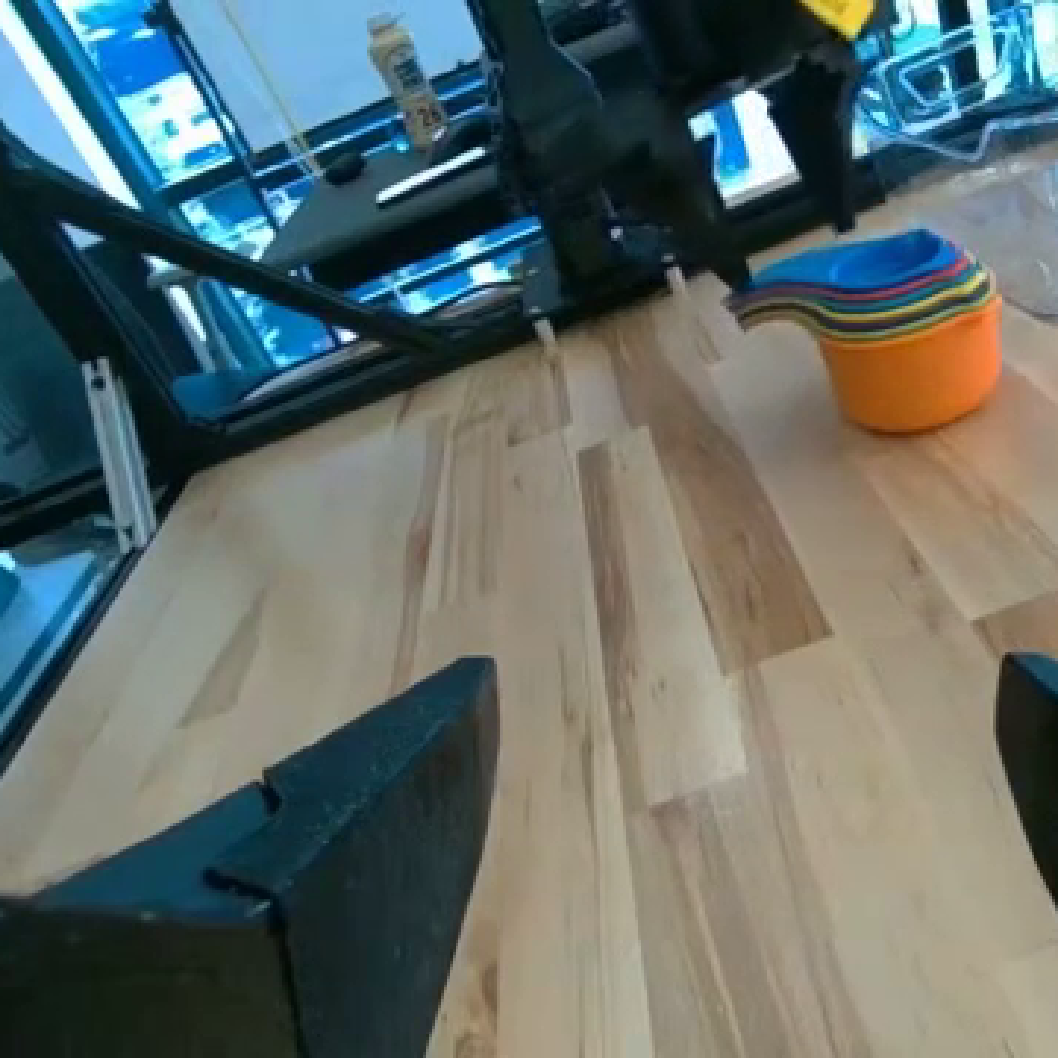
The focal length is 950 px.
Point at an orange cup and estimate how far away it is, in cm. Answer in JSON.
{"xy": [915, 380], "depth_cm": 42.0}
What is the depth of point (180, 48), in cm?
302.5
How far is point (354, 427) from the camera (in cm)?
72.0
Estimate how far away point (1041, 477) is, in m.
0.386
